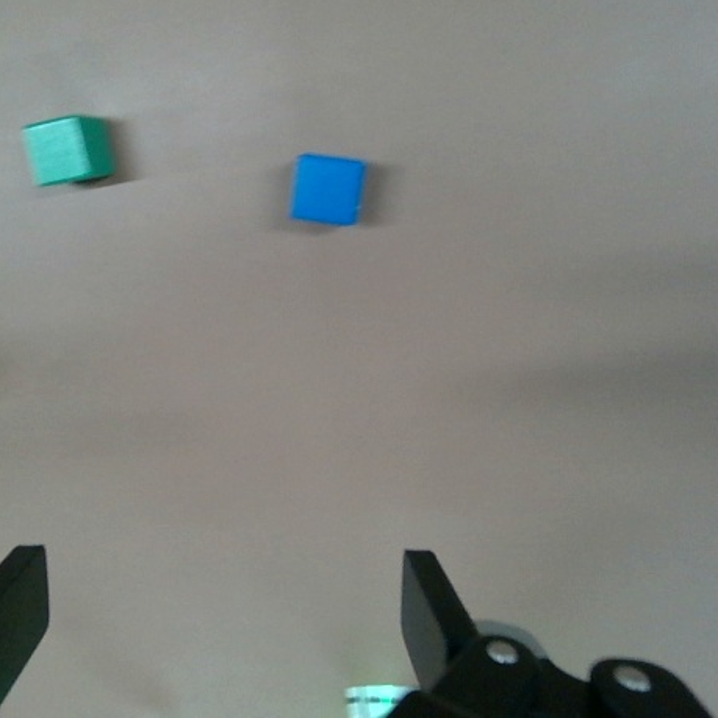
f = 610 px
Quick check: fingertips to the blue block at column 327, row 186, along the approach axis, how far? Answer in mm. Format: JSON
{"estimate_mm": 318}
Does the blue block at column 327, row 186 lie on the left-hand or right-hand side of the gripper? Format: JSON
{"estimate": "right"}
